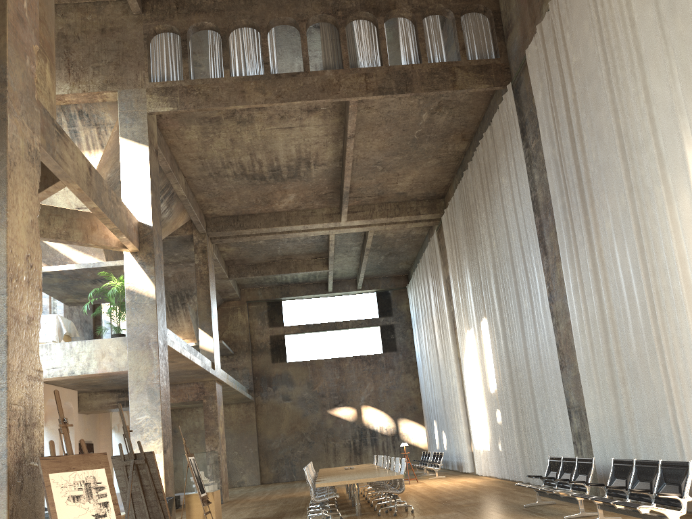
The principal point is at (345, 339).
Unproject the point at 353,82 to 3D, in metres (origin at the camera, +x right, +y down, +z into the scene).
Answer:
(0.16, -5.62, 12.99)

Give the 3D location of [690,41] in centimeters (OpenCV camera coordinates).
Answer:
(405, -350, 696)

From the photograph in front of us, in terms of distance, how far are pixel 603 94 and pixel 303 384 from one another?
21291mm

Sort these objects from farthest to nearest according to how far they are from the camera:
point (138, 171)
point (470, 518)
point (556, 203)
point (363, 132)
point (363, 132), point (138, 171), point (556, 203), point (470, 518)

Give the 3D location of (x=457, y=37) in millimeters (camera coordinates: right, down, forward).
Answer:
(2501, -6759, 13279)

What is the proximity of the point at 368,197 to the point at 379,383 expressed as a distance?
11347mm

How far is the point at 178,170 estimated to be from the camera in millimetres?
16274

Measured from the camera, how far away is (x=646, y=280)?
27.2 ft

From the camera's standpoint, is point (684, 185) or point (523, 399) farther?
point (523, 399)

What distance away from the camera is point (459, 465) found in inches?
822

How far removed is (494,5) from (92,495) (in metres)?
13.4

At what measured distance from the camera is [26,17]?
5.80m

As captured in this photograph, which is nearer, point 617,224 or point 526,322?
point 617,224

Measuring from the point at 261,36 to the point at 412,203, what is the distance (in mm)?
8558

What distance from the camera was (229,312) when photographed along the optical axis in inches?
1131

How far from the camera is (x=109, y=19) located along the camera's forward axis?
1306cm

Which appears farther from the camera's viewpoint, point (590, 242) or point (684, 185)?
point (590, 242)

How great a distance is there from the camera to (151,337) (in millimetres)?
11836

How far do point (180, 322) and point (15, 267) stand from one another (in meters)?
20.7

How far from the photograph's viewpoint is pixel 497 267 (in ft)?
48.7

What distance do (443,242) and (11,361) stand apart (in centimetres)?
1773

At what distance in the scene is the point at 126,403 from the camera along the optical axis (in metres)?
18.8

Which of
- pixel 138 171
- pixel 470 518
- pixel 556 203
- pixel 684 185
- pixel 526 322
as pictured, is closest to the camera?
pixel 684 185
